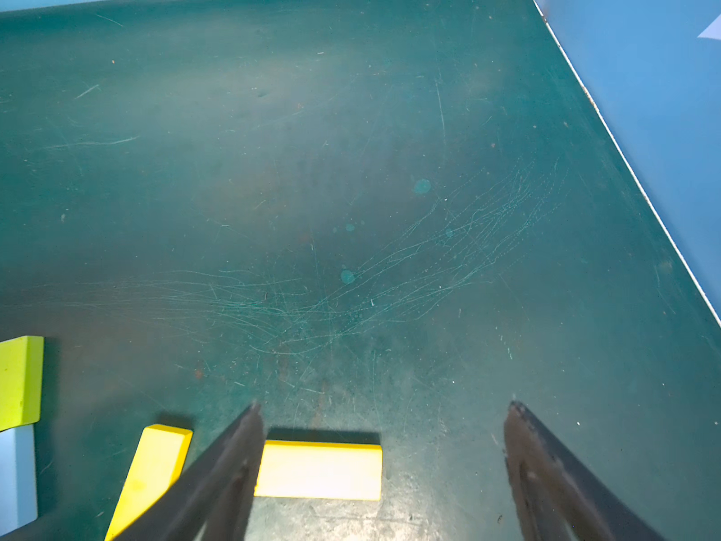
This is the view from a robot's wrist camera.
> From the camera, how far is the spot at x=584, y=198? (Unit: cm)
32cm
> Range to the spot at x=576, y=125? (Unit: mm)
347mm
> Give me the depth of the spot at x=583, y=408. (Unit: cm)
26cm
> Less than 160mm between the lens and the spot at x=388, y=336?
No
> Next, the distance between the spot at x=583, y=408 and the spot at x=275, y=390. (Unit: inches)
11in
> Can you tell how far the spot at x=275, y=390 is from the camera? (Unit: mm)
261mm
